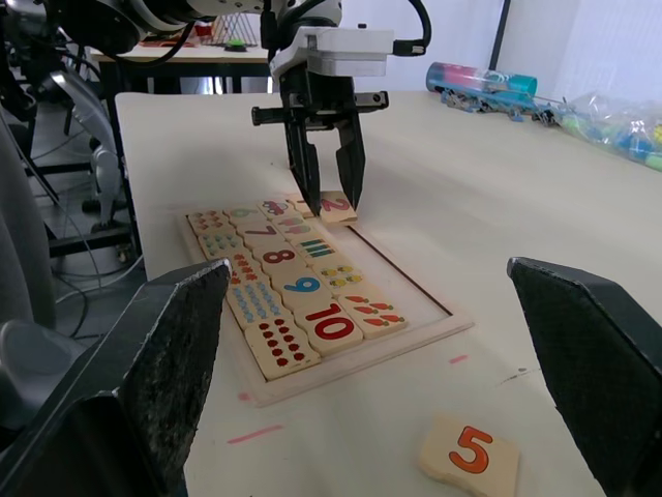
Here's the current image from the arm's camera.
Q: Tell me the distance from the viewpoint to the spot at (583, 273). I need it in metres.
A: 0.081
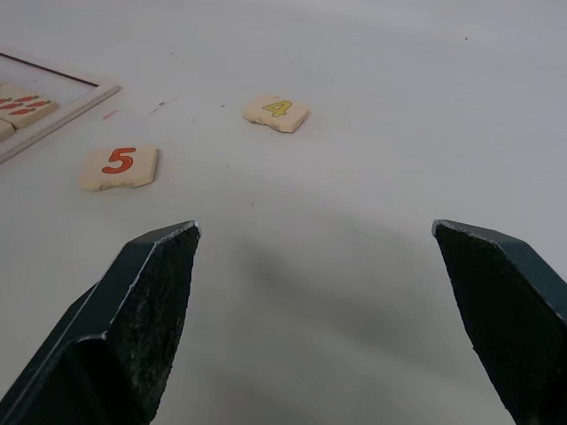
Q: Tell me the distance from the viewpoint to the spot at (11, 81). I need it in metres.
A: 0.230
